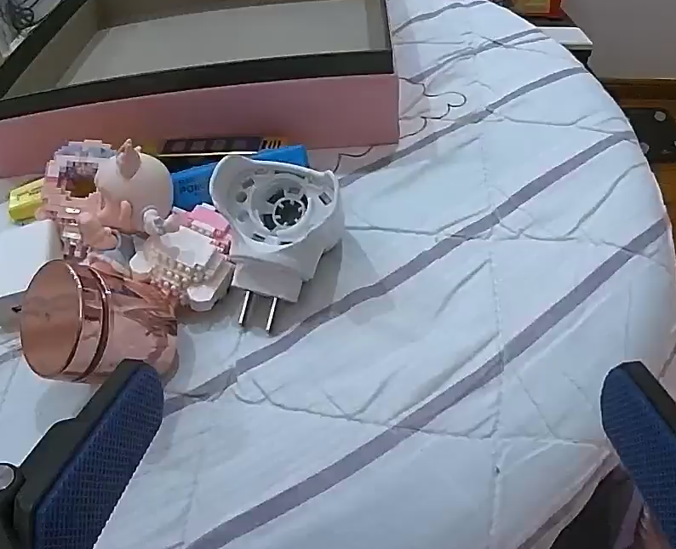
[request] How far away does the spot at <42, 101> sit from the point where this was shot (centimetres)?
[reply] Approximately 27.3 cm.
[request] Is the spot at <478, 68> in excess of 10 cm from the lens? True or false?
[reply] true
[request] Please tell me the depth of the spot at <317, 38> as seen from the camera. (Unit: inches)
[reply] The depth is 15.1 in.
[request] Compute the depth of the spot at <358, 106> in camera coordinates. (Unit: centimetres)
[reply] The depth is 27.7 cm.
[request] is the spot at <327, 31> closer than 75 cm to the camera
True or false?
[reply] true
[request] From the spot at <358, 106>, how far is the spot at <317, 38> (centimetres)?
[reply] Approximately 14.3 cm.
